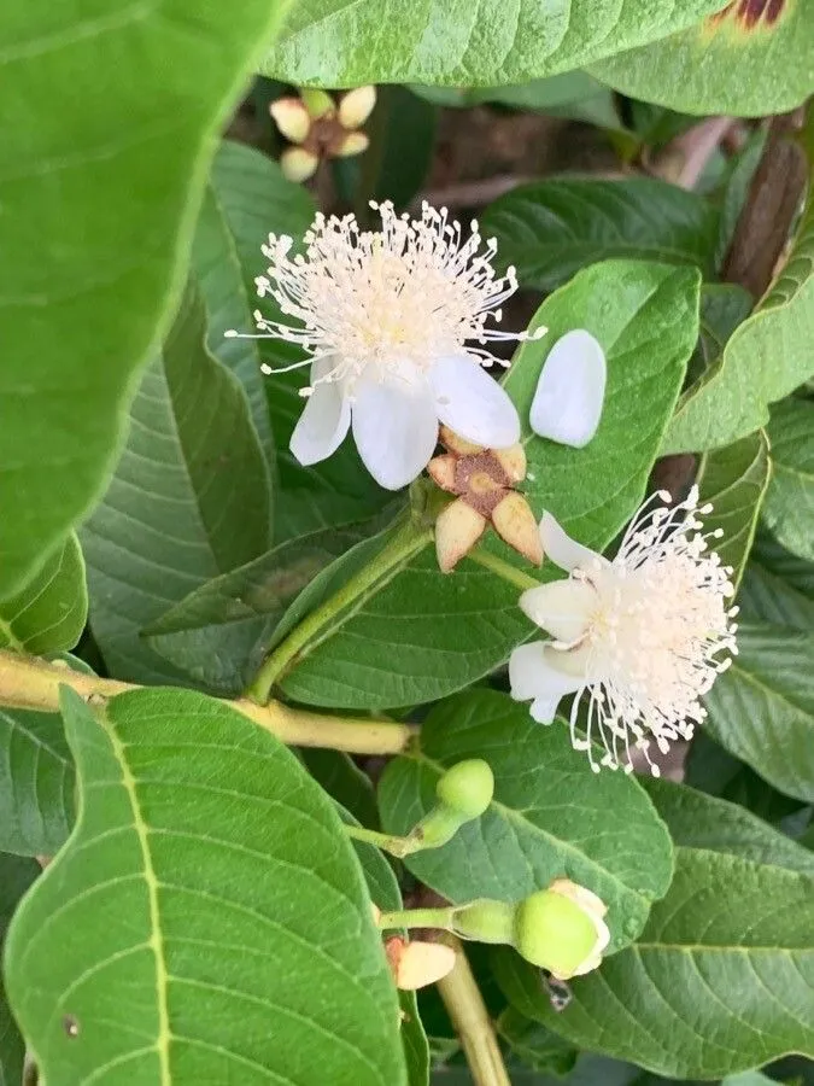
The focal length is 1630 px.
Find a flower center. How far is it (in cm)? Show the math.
Pixel: (386, 295)
Edge pixels: (261, 295), (516, 287)
Apparent span = sqrt((516 - 261)**2 + (295 - 287)**2) = 255 px
Real span ~ 3.1 cm
Distance = focal length * real span / apparent span = 1630 * 3.1 / 255 = 19.8 cm
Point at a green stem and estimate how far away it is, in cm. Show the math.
Pixel: (338, 603)
Edge pixels: (246, 693), (422, 526)
Apparent span = sqrt((422 - 246)**2 + (693 - 526)**2) = 243 px
Real span ~ 2.7 cm
Distance = focal length * real span / apparent span = 1630 * 2.7 / 243 = 18.1 cm
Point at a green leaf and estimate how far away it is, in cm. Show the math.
Pixel: (556, 482)
Edge pixels: (346, 706), (697, 275)
Apparent span = sqrt((697 - 346)**2 + (706 - 275)**2) = 556 px
Real span ~ 6.6 cm
Distance = focal length * real span / apparent span = 1630 * 6.6 / 556 = 19.3 cm
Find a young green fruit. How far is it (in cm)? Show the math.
Pixel: (562, 929)
Edge pixels: (526, 898), (599, 963)
Apparent span = sqrt((599 - 526)**2 + (963 - 898)**2) = 98 px
Real span ~ 1.0 cm
Distance = focal length * real span / apparent span = 1630 * 1.0 / 98 = 16.6 cm
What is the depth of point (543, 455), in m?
0.194
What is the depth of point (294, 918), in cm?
15.7
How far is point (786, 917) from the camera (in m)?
0.208
